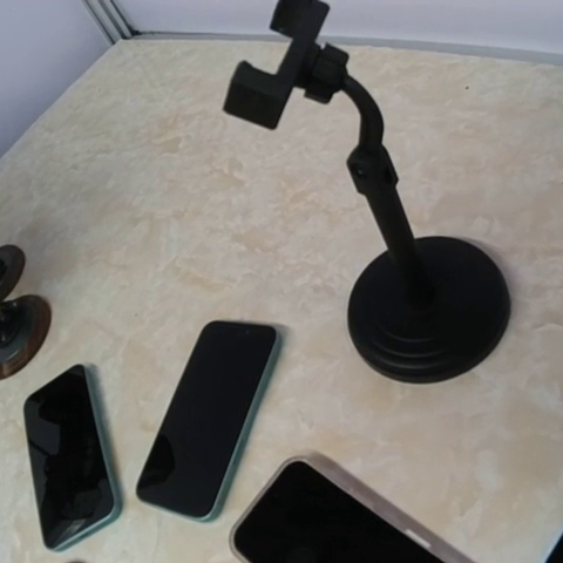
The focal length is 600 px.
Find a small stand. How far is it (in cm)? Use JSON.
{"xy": [431, 299], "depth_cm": 39.5}
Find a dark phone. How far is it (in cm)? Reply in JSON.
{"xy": [202, 436], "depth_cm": 40.0}
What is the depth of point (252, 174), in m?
0.563
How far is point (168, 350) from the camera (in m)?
0.466
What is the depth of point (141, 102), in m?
0.725
